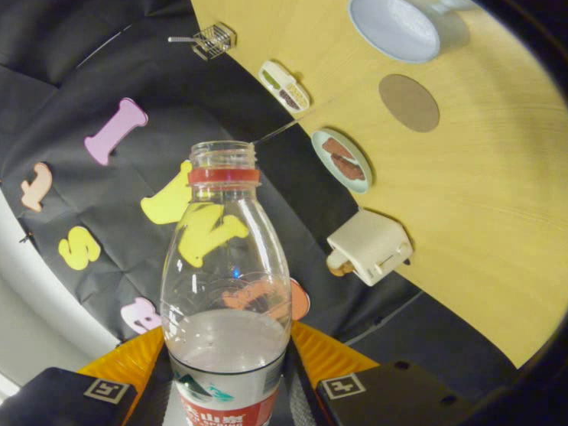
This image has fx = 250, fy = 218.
Question: How much distance separates the camera from the bottle @ (225, 297) (centimetres)?
Answer: 8.6 cm.

Question: Depth of the spot at (95, 136) minus depth of the small plate @ (342, 159) (centimetres)?
Answer: 15.0 cm.

Question: How far off is the round brown coaster @ (408, 102) from whoever took this picture (centimetres)?
Answer: 24.3 cm.

Question: Find the distance between the small tray @ (284, 86) and the camera. Answer in centimetres.
Answer: 48.2 cm.

Question: As seen in the photo, which lies farther from the camera: the spot at (196, 106) or the spot at (102, 269)?
Answer: The spot at (102, 269).

Question: If I drew a straight line from the bottle @ (225, 297) to the round brown coaster @ (408, 102), how long would it be (centimetres)?
Answer: 29.8 cm.

Question: is the spot at (321, 199) further away than 40 cm from cam
Yes or no?
Answer: Yes.

Question: From the camera, how far is the spot at (66, 65) (centimetres)?
Answer: 54.4 cm.

